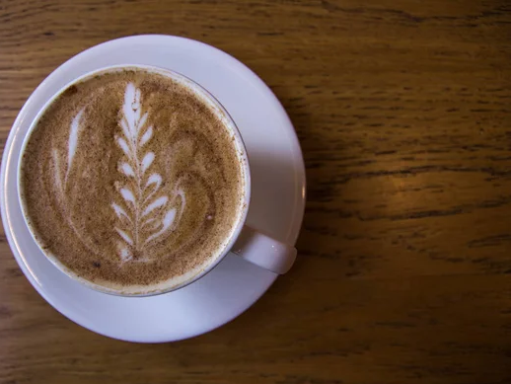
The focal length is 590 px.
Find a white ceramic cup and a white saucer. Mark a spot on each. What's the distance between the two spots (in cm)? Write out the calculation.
White ceramic cup: at (241, 232), depth ~ 25.6 cm
White saucer: at (262, 207), depth ~ 29.5 cm
Difference across the image ~ 1.6 cm
Depth difference = 29.5 - 25.6 = 3.9 cm
Distance = sqrt(difference across the image**2 + depth difference**2) = sqrt(1.6**2 + 3.9**2) = 4.2 cm
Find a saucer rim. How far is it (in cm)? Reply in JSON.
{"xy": [254, 79], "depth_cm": 29.5}
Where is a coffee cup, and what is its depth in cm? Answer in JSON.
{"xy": [132, 170], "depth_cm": 26.4}
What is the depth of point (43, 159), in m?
0.26
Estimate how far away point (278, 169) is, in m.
0.29
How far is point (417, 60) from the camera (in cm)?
32.5
